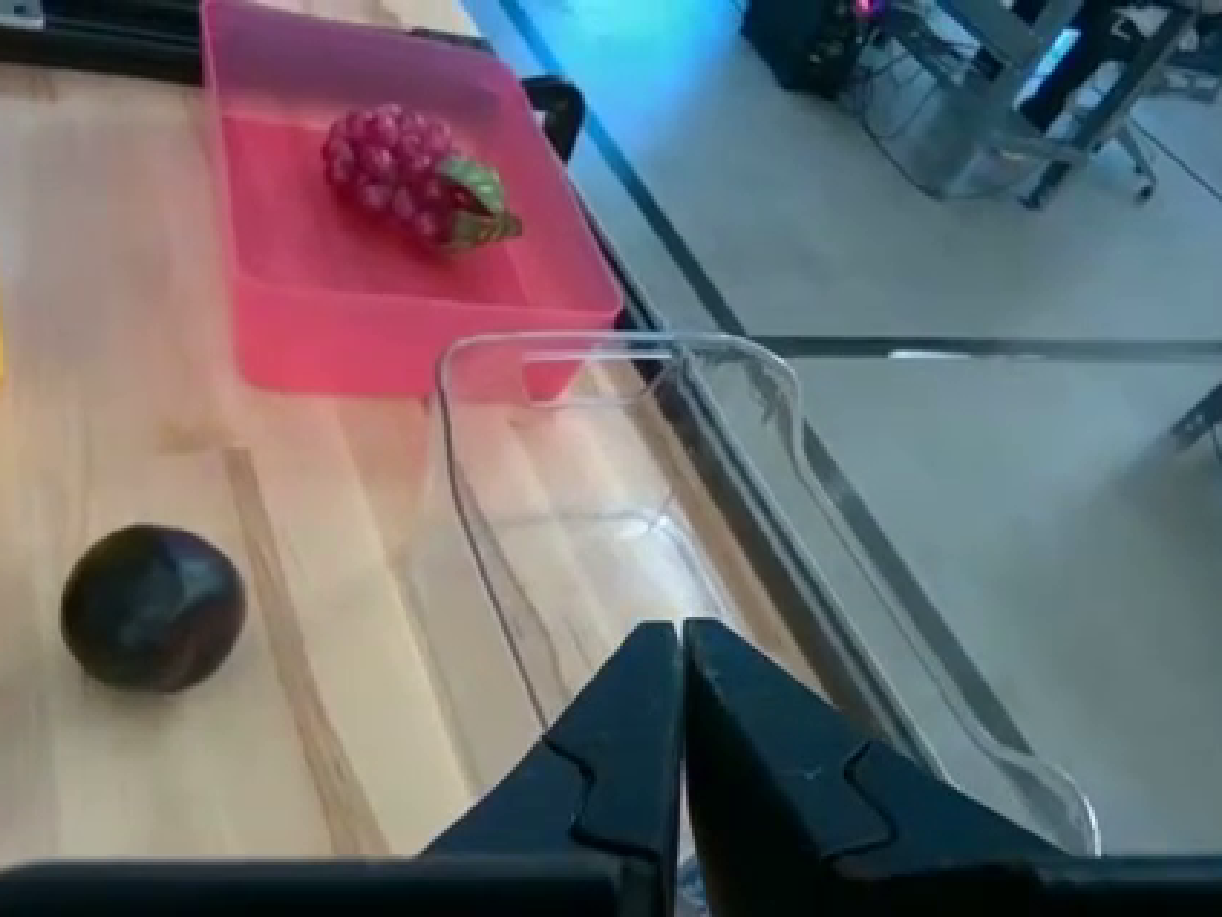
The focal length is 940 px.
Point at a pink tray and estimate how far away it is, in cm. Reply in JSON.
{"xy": [355, 307], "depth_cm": 41.0}
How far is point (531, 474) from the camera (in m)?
0.47
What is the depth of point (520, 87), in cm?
58.2
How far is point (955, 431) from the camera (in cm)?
227.7
